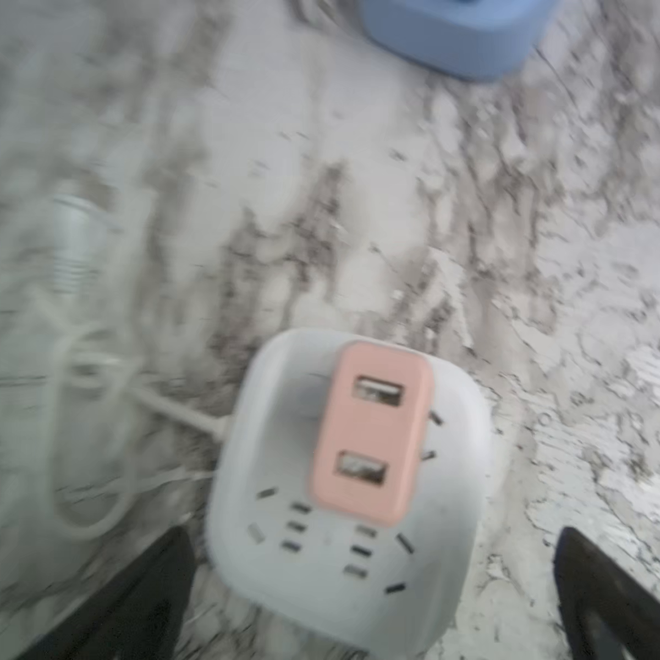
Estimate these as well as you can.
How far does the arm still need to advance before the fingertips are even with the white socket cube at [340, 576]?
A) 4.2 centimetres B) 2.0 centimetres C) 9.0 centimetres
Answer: B
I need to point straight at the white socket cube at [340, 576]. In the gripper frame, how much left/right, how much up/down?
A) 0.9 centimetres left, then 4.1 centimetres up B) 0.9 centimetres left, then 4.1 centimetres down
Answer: B
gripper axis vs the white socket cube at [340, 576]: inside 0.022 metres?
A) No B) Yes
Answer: A
